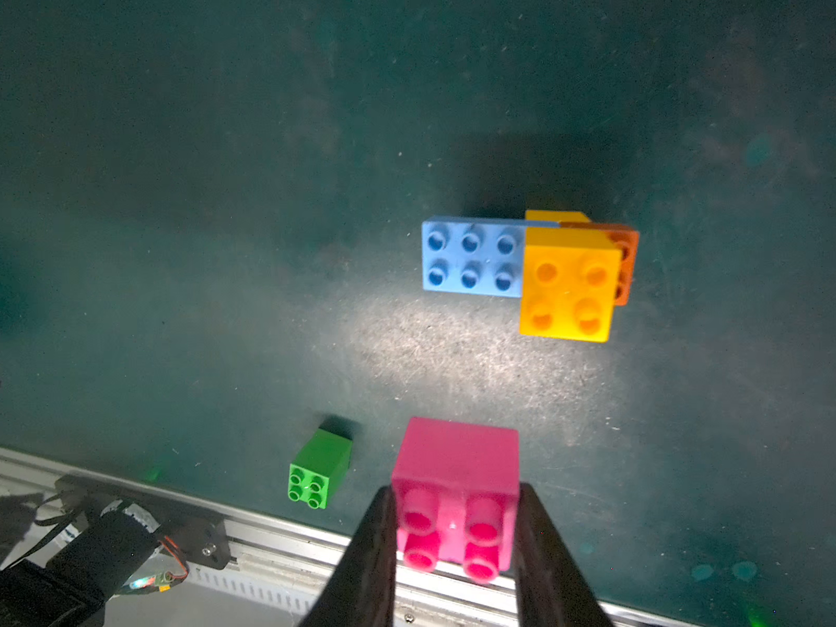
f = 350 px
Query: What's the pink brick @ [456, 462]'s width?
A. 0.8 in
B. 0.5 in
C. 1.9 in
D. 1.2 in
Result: D.
